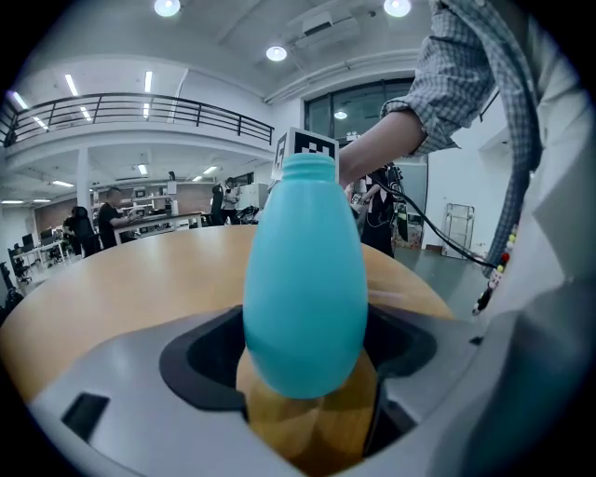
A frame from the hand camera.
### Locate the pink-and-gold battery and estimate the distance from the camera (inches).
Pink-and-gold battery not found.

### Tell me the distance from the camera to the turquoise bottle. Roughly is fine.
Approximately 3 inches.

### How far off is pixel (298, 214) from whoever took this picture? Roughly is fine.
Approximately 3 inches.

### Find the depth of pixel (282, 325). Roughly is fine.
Approximately 3 inches.

